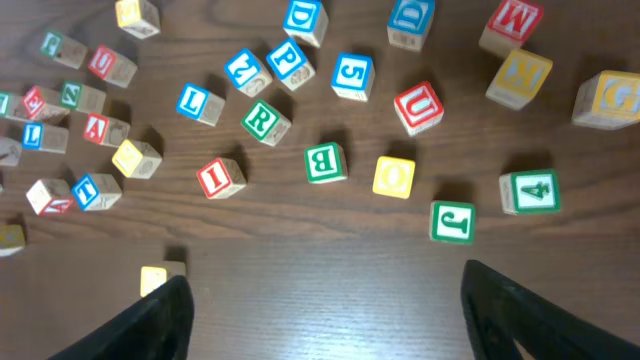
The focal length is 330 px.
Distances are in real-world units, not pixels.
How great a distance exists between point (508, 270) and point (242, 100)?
290 millimetres

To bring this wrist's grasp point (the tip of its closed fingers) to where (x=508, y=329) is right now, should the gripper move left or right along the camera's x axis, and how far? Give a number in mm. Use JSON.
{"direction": "right", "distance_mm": 45}

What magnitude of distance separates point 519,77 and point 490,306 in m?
0.222

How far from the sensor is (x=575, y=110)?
0.252 meters

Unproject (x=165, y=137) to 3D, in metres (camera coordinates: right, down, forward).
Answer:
(-0.168, -0.045, 0.360)

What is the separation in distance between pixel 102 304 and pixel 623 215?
1.674ft

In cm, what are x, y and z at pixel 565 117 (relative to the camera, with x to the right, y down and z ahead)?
(20.0, -4.9, 25.8)

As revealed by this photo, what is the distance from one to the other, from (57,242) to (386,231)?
0.396 m

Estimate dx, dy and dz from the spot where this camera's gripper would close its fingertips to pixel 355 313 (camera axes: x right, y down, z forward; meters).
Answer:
(0.035, 0.088, 0.199)

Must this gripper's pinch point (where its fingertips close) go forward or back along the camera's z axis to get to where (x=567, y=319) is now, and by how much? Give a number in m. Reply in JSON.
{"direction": "back", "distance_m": 0.033}

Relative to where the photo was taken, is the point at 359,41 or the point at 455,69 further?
the point at 359,41

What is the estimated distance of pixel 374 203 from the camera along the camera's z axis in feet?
0.965

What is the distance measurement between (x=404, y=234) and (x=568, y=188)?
5.22 inches

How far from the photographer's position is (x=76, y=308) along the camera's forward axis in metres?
0.381

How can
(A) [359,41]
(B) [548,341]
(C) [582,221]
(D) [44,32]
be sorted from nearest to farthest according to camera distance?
(B) [548,341]
(C) [582,221]
(A) [359,41]
(D) [44,32]

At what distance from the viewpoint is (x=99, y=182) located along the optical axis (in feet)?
1.154

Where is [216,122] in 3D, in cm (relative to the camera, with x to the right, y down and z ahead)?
(-10.6, -5.9, 34.2)

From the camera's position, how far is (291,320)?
1.014ft

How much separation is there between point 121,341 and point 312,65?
11.53 inches

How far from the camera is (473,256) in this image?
270mm

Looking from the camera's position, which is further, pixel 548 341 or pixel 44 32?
pixel 44 32

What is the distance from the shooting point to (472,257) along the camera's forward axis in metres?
0.270

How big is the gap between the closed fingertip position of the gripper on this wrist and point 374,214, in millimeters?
206

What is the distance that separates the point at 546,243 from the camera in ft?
0.841

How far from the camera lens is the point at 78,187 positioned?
35.1 centimetres

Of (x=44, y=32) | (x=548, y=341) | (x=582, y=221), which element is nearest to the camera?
(x=548, y=341)
